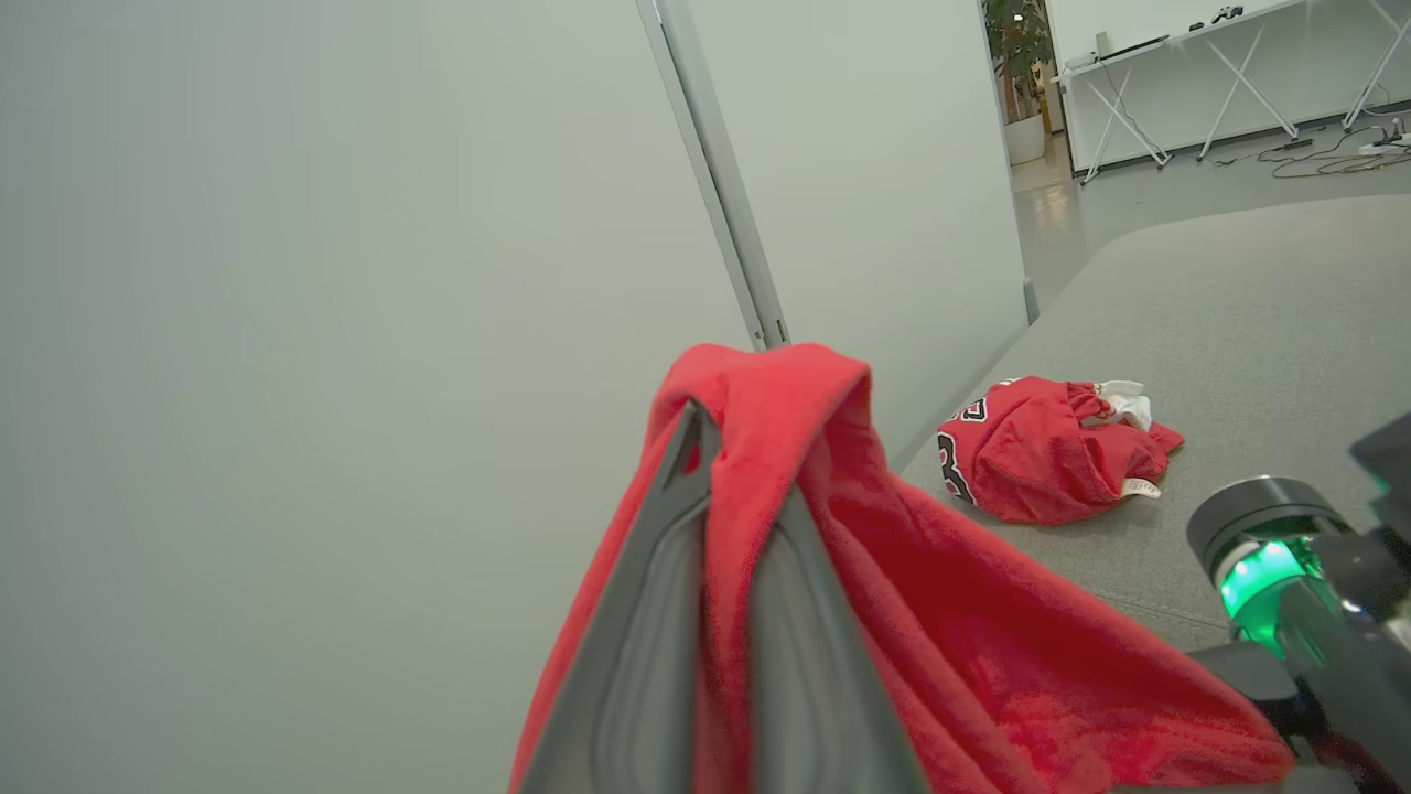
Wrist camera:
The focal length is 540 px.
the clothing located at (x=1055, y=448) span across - 118 millimetres
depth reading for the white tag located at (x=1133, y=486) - 418 millimetres
